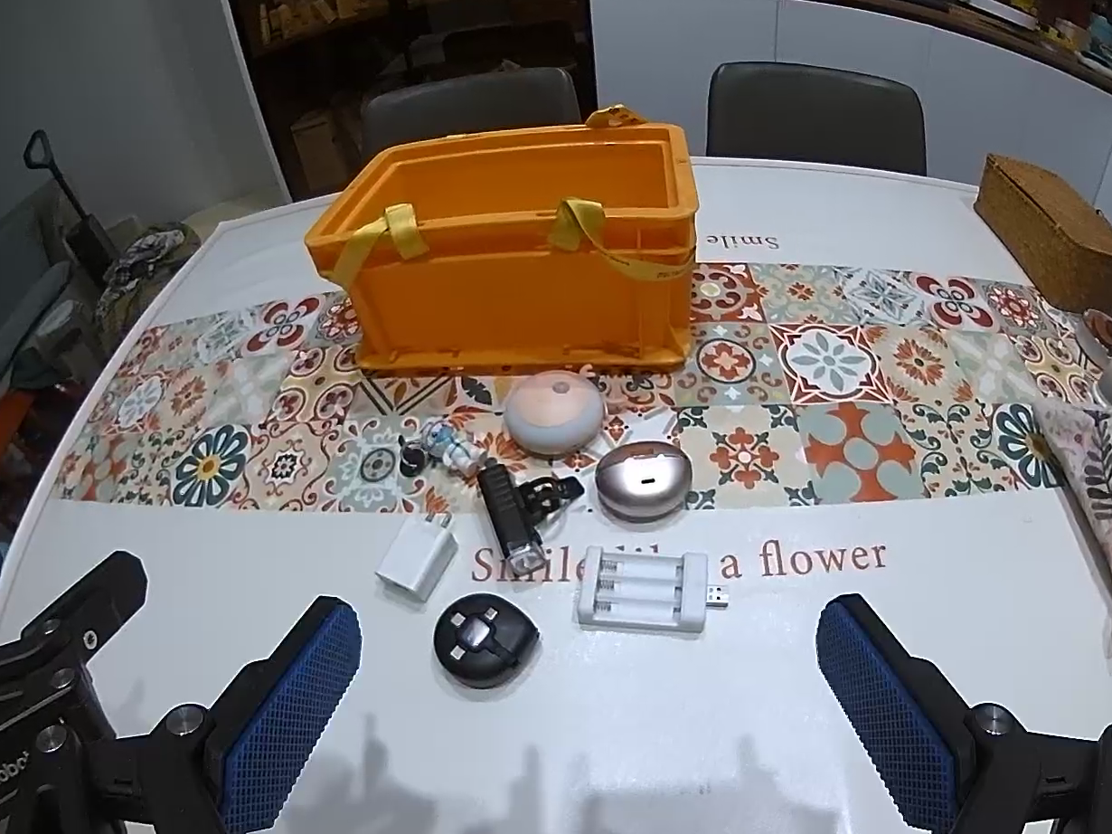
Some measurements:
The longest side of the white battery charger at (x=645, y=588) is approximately 76 mm.
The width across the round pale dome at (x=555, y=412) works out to 74 mm.
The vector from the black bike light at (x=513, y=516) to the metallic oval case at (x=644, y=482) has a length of 86 mm.
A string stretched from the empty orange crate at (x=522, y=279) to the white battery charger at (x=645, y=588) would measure 233 mm.
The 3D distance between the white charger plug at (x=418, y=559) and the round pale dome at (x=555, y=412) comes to 139 mm.
